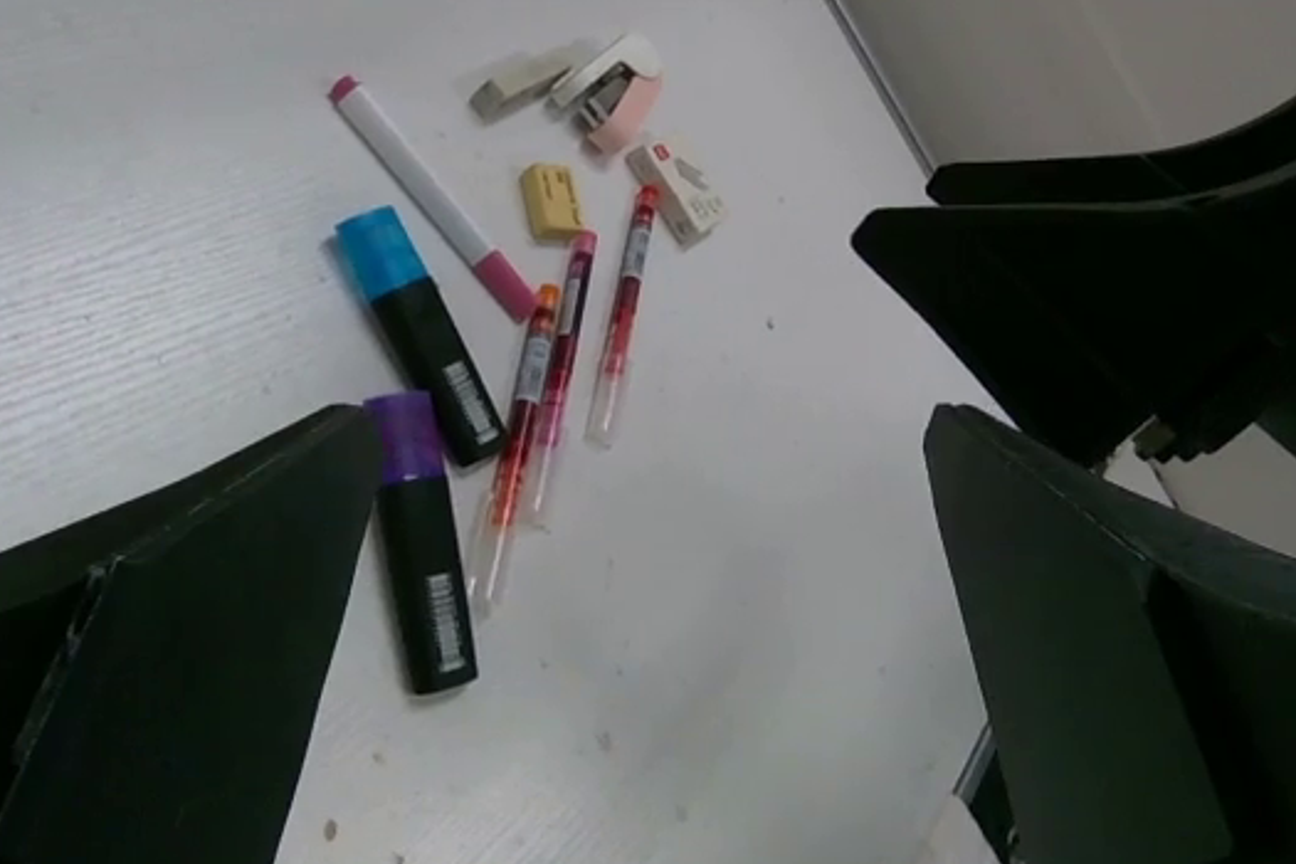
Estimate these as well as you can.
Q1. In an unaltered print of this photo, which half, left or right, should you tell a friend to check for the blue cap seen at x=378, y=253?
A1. left

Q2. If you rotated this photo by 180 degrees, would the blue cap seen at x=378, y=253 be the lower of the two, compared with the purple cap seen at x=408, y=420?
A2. yes

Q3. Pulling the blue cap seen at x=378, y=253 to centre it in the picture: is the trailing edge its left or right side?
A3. left

